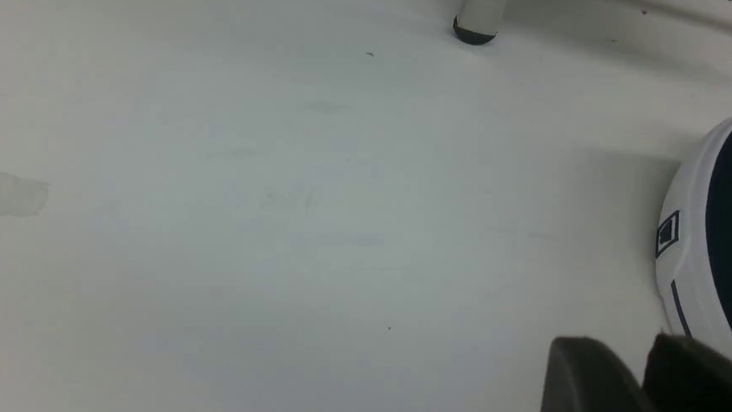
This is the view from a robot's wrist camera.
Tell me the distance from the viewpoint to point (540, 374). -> 10 inches
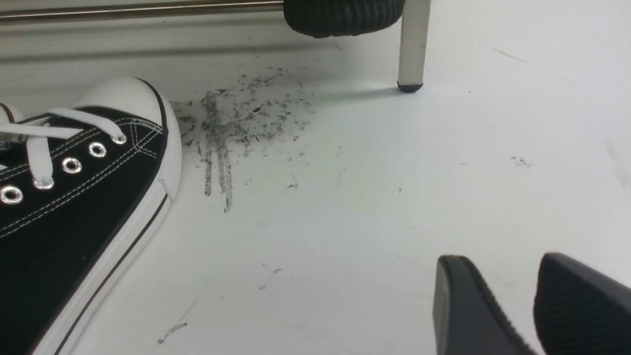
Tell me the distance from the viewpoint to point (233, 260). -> 12 inches
